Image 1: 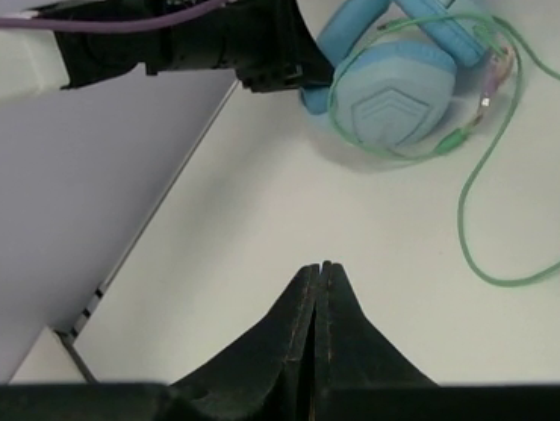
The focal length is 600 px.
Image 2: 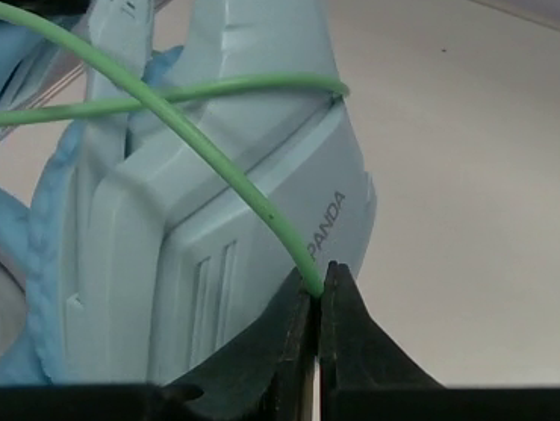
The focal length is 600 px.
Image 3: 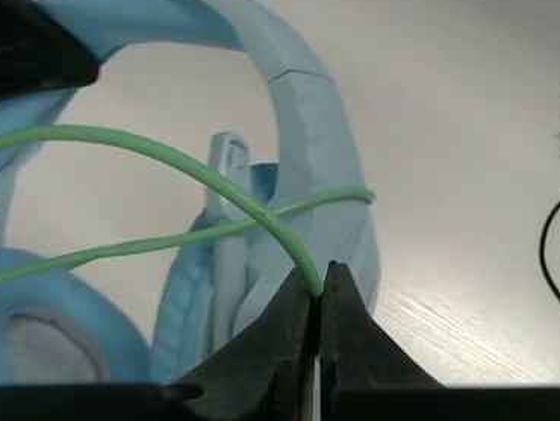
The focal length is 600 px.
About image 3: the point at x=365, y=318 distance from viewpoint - 10.5cm
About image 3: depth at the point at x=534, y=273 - 51.7cm
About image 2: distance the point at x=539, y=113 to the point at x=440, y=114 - 10.3cm
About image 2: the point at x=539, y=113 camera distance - 59.5cm
